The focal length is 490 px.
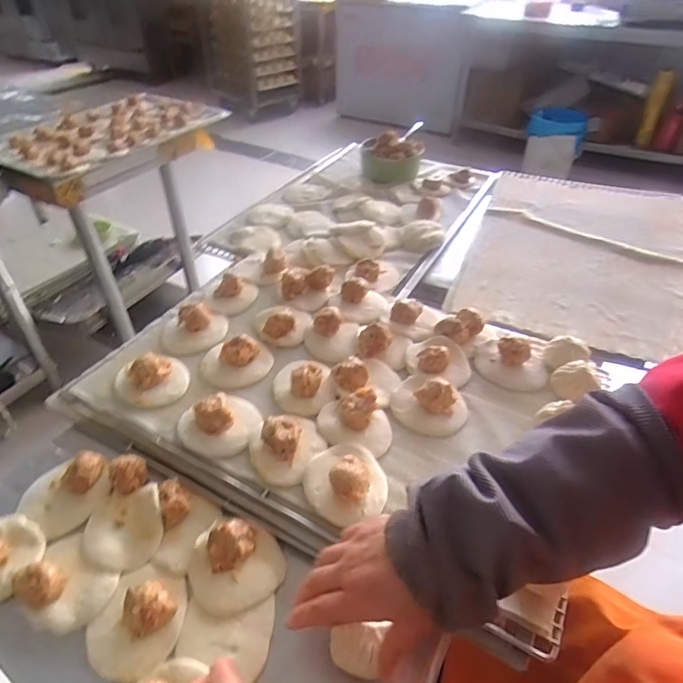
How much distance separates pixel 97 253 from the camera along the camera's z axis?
1436mm

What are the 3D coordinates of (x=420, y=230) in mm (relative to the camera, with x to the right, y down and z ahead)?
(151, -213, 934)

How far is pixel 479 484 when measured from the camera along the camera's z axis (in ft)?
1.095

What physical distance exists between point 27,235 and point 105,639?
82.39 inches

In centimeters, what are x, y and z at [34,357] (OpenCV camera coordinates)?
(-97.5, 5.0, 154.0)

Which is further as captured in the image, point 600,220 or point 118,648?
point 600,220

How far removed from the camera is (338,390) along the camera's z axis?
1.999 ft

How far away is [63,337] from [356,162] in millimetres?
1172

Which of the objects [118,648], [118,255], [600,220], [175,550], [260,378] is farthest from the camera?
[118,255]

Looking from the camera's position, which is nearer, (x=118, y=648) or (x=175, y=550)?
(x=118, y=648)

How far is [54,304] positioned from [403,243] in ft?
4.615

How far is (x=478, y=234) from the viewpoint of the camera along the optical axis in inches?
37.07

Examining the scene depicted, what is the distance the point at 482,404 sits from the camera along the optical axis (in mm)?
621

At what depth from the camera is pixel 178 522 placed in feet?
1.642

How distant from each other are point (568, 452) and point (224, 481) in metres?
0.352

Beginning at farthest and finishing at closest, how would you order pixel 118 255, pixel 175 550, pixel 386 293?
pixel 118 255 → pixel 386 293 → pixel 175 550

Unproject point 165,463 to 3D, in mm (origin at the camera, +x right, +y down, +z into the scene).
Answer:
(-201, 140, 555)

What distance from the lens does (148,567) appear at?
476mm

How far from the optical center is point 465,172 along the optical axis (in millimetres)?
1161

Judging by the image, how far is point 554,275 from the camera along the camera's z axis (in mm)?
848

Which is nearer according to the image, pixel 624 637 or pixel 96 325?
pixel 624 637

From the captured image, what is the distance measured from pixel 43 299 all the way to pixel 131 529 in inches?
60.98

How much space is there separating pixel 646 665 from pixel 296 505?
1.141 ft
